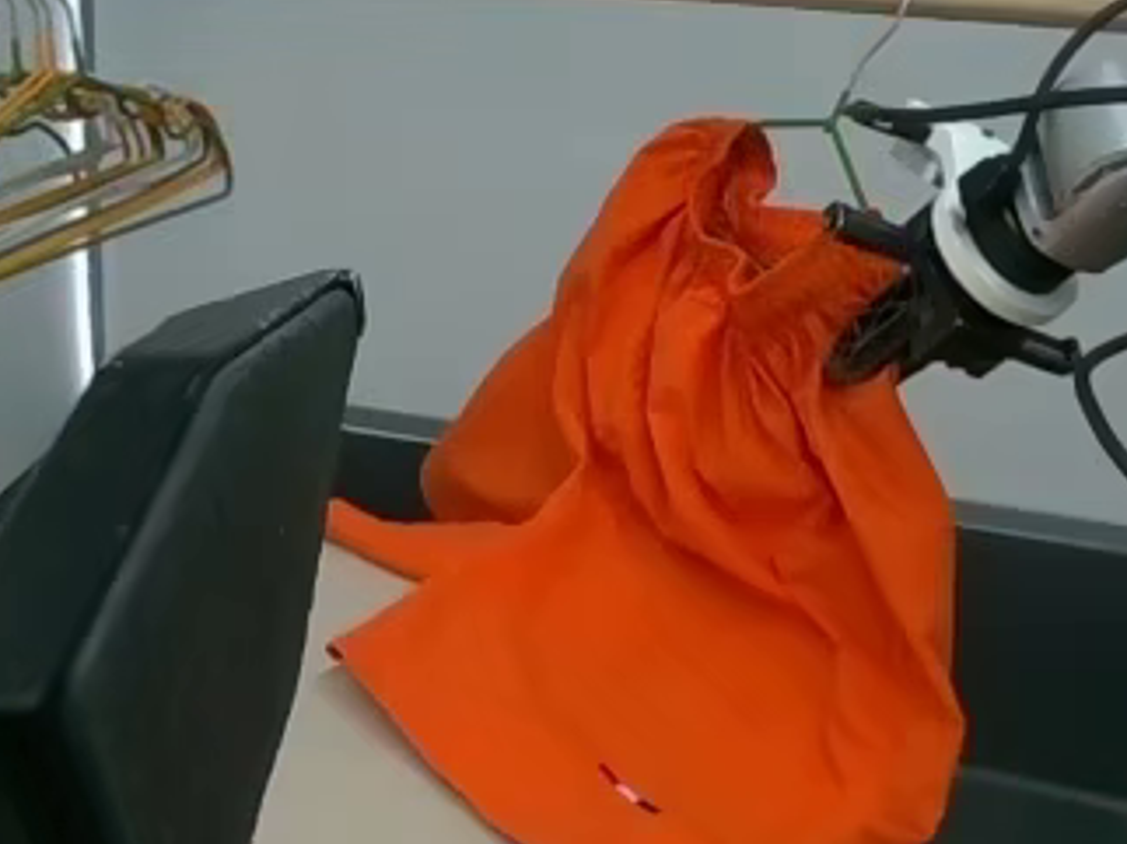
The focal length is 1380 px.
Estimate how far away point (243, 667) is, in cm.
7.8
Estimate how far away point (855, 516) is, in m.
0.581
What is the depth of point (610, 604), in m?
0.638
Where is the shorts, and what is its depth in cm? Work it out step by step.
Position in the image: (719, 558)
Edges: (498, 832), (884, 378)
Apparent size = sqrt((884 - 498)**2 + (832 - 378)**2) = 596 px
Actual size ~ 24.3 cm
Distance from the camera = focal length * actual size / apparent size = 1380 * 24.3 / 596 = 56.3 cm
